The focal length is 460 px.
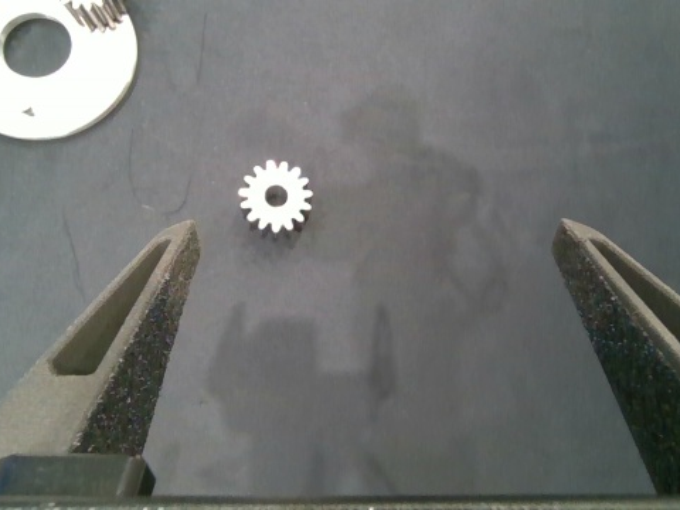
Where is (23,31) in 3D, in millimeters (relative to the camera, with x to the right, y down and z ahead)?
(-233, -164, 332)

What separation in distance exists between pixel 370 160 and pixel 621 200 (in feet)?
0.685

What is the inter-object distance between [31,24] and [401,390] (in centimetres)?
38.3

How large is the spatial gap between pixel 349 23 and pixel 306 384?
28.1 cm

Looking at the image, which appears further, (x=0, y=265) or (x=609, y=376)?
(x=0, y=265)

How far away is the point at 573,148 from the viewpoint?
0.376 meters

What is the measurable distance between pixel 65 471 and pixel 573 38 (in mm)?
454

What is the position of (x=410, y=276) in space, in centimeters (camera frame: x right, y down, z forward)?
(5.3, 1.7, 34.7)

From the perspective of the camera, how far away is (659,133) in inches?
15.26

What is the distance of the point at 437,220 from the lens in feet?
1.162

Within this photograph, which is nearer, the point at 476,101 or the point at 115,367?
the point at 115,367

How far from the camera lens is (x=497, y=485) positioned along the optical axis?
33.6 cm

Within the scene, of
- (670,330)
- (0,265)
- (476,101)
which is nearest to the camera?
(670,330)

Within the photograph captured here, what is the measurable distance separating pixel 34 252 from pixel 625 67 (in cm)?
48.9

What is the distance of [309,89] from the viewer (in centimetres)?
35.4

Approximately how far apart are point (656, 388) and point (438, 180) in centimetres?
28.6

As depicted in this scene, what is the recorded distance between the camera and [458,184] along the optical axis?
36.0cm

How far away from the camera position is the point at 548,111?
37.7cm

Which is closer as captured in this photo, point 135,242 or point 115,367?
point 115,367

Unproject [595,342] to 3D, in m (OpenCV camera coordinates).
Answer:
(0.059, 0.020, 0.107)

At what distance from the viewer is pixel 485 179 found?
1.191ft

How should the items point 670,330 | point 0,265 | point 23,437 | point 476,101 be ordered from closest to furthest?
point 23,437 → point 670,330 → point 0,265 → point 476,101

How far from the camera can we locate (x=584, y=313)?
113 mm
